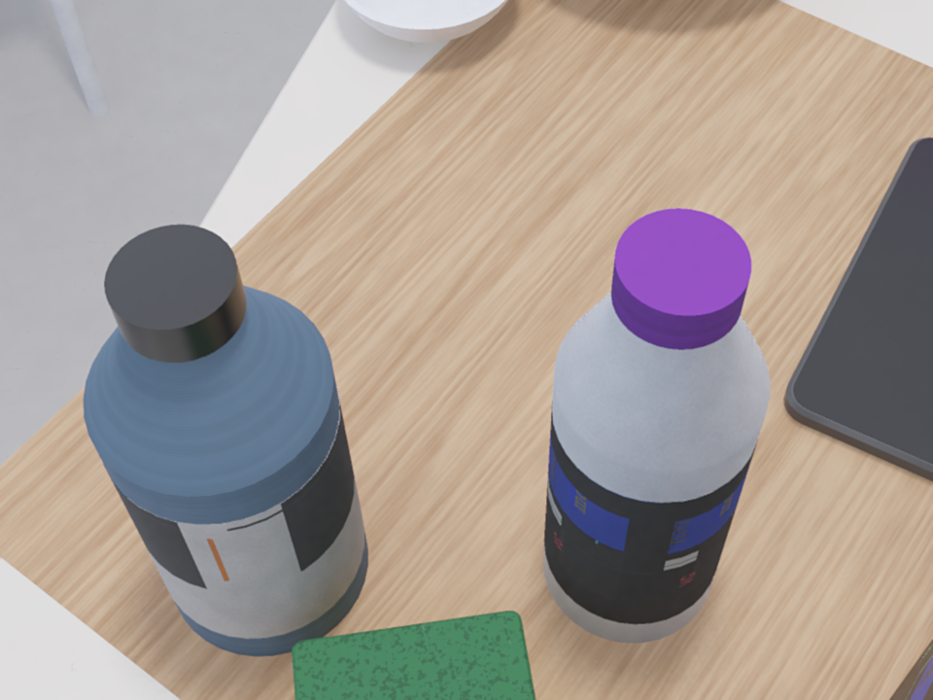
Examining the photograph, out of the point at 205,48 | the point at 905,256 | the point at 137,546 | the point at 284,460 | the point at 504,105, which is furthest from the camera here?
the point at 205,48

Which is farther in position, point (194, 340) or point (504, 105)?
point (504, 105)

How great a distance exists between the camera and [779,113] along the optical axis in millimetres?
524

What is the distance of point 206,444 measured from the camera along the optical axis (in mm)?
309

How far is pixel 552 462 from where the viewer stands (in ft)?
1.152

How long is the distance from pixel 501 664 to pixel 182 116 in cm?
157.5

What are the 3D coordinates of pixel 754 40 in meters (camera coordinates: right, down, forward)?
(0.121, -0.130, 0.548)

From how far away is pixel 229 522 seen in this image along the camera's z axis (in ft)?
1.072

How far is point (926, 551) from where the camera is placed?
41.5 cm

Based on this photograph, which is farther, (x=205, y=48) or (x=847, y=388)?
(x=205, y=48)

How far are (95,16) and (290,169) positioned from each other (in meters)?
1.576

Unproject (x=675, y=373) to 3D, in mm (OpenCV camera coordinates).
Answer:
(48, 5, 297)

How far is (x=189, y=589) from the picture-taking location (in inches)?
14.44

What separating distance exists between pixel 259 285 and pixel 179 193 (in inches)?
51.84

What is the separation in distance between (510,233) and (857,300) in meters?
0.128

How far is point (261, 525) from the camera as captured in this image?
0.333 meters

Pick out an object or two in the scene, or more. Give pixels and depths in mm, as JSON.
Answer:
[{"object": "bottle", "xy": [653, 430], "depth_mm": 305}]

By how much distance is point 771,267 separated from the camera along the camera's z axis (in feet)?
1.577
